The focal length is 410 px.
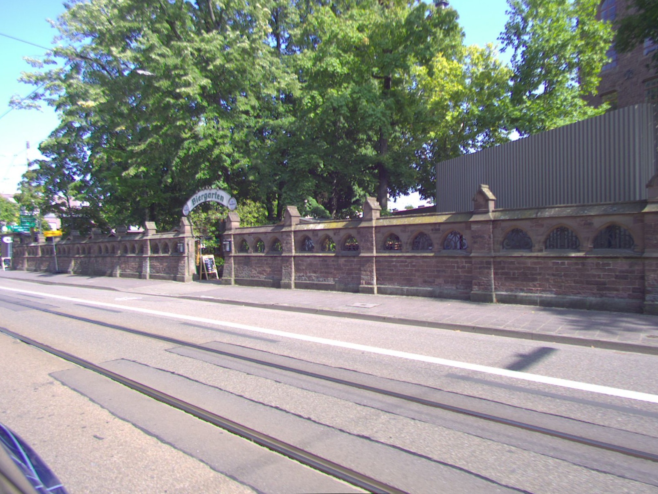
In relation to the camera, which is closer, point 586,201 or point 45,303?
point 586,201

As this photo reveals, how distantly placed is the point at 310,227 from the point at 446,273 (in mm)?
5043

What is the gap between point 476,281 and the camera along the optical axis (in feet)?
32.7

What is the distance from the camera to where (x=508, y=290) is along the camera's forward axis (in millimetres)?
9560

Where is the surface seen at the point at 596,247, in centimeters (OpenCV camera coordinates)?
(566, 1, 843)

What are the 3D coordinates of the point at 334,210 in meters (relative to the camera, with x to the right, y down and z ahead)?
(0.49, -2.64, 30.49)

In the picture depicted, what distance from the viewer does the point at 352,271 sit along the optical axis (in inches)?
498

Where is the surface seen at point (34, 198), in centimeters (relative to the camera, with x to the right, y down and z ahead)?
(-2293, -367, 3314)

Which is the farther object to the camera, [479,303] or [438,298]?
[438,298]

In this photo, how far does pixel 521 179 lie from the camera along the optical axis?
474 inches

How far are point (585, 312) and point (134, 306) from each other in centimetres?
1124

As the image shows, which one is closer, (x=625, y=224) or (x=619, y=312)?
(x=619, y=312)

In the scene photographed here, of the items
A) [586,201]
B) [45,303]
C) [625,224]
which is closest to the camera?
[625,224]

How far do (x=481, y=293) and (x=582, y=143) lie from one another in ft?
15.4

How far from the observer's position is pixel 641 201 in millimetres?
7918

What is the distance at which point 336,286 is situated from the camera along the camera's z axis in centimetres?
1305

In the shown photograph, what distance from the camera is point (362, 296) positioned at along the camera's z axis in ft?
38.6

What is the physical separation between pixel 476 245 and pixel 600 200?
152 inches

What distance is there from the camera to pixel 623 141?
9.42 metres

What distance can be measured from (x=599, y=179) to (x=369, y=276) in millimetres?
6438

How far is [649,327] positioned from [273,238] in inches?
453

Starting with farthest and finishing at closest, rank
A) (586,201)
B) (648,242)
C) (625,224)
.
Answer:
(586,201), (625,224), (648,242)

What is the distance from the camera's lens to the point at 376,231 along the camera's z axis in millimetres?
12078
